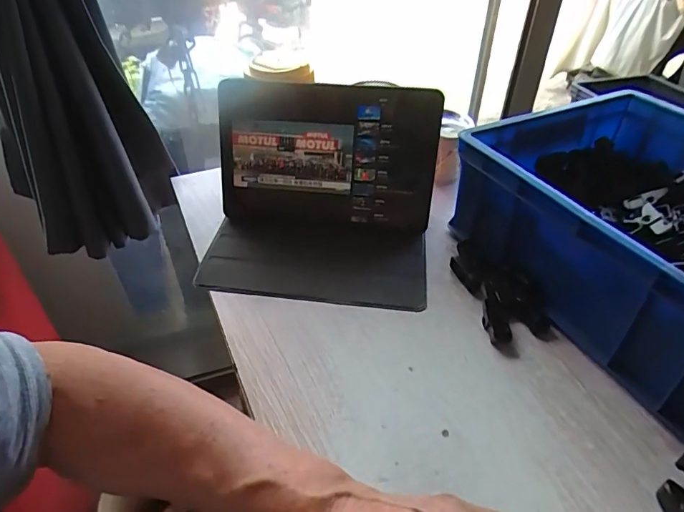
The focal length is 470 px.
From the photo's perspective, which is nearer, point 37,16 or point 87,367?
point 87,367

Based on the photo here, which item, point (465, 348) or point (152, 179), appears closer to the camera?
point (465, 348)

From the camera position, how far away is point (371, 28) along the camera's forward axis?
2.763ft

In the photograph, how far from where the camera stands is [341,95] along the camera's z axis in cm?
56.9

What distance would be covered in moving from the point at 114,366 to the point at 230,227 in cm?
27.9

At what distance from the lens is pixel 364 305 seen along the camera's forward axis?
493 millimetres

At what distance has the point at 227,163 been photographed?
0.550m

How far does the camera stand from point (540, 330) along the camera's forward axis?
464 millimetres

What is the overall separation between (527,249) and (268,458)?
320 mm

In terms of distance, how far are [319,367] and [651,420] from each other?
0.275m

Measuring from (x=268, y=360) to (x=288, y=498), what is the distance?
15.8 cm

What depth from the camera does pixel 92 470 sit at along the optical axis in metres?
0.296

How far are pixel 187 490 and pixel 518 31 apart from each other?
1014mm

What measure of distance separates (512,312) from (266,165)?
32.0 centimetres

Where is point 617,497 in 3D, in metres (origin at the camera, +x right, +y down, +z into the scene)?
(0.198, 0.174, 0.349)

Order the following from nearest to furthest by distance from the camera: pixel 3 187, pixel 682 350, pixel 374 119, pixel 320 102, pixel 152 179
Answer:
pixel 682 350 → pixel 374 119 → pixel 320 102 → pixel 152 179 → pixel 3 187

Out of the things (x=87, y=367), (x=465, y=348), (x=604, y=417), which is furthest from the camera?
(x=465, y=348)

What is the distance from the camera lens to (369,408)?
39.9 cm

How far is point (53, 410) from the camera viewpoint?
0.964 ft

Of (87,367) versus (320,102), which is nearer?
(87,367)

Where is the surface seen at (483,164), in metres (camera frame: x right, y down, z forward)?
(0.142, -0.092, 0.481)

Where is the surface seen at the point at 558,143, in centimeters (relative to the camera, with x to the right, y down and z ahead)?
(26.3, -13.7, 58.5)

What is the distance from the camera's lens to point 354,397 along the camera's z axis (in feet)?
1.333
